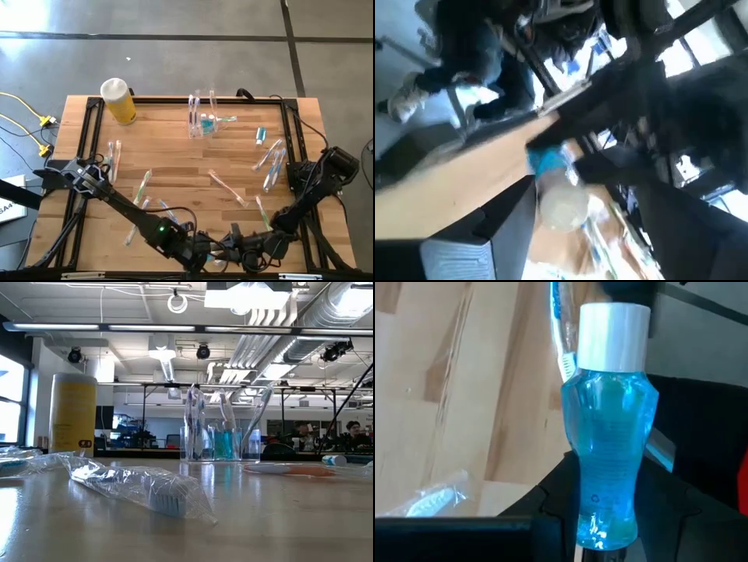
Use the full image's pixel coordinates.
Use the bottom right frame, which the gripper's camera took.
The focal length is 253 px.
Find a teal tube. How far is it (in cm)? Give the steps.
Pixel: (607, 450)
Endpoints: (566, 431), (650, 431)
Size in pixels = 650 - 566 = 84 px
Physical size ≈ 3.1 cm
Distance = focal length × physical size / size in pixels = 253 × 3.1 / 84 = 9.3 cm
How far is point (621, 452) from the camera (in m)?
0.09
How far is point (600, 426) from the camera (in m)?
0.09
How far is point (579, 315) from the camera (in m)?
0.24
